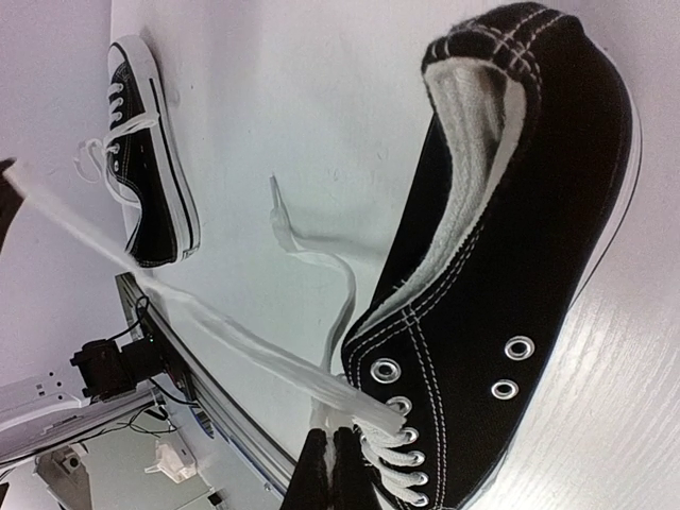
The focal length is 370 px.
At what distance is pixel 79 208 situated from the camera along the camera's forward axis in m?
0.520

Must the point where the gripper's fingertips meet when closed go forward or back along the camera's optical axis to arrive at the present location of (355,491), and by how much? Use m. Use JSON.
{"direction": "back", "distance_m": 0.031}

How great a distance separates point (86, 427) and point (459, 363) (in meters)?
0.864

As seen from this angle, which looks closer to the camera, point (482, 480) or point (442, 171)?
point (442, 171)

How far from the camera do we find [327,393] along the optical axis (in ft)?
0.369

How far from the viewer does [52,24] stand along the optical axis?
1.220 feet

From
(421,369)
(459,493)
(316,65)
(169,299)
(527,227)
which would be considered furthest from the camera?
(169,299)

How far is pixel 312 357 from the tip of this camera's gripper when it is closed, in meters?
0.148

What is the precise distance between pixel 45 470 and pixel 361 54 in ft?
3.133

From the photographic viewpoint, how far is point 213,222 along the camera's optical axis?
29.5cm

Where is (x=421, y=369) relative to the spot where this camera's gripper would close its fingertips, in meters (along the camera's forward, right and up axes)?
(0.017, 0.026, 0.015)

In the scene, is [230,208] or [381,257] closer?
[381,257]

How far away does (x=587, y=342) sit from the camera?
4.26 inches

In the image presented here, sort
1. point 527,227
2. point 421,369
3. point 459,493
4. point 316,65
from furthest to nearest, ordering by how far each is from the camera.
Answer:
point 316,65 → point 459,493 → point 421,369 → point 527,227

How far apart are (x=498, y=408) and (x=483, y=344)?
28 mm

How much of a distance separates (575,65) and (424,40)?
75 mm

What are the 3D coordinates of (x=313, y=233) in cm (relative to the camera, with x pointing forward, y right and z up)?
(20.2, -1.0, 1.2)

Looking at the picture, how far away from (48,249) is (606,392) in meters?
0.713

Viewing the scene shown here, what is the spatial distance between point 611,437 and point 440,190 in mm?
122

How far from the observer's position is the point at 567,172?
0.072 m

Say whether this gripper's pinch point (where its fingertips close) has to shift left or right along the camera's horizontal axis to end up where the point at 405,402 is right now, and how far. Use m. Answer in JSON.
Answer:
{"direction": "right", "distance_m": 0.023}

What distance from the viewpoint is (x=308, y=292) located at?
0.222m

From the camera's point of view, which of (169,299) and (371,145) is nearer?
(371,145)

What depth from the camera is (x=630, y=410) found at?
0.320 ft

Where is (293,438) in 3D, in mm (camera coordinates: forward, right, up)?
(309, -36, -169)

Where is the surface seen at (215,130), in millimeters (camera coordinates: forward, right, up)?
(253, -87, 93)

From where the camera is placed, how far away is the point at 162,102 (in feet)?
0.995
